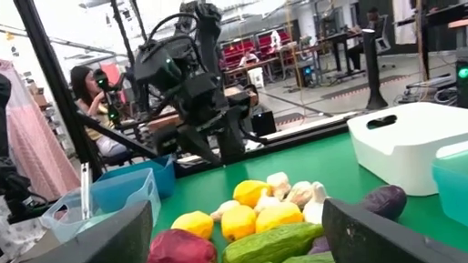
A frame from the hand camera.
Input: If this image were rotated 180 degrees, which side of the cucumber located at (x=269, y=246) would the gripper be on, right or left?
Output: right
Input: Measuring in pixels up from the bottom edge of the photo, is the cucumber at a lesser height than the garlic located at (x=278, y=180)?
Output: yes
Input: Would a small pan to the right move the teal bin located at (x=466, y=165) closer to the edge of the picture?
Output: no
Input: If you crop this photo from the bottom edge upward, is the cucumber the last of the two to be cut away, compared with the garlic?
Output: no
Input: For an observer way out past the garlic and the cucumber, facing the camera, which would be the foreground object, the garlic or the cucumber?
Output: the garlic
